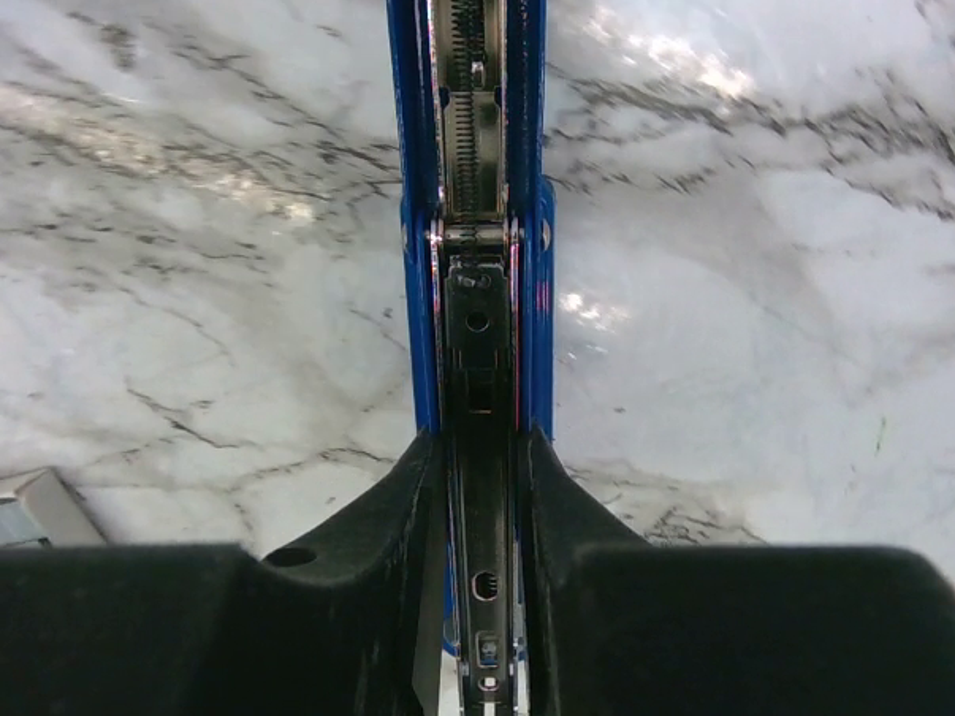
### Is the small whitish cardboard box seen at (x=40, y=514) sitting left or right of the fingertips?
left

